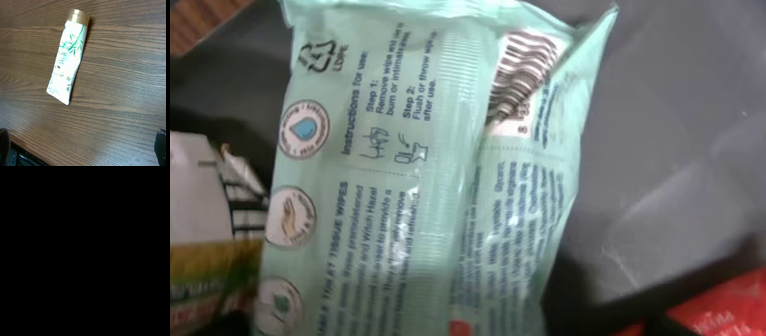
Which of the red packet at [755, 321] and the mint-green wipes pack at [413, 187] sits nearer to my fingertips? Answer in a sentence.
Relative to the fingertips, the closer of the red packet at [755, 321] and the mint-green wipes pack at [413, 187] is the mint-green wipes pack.
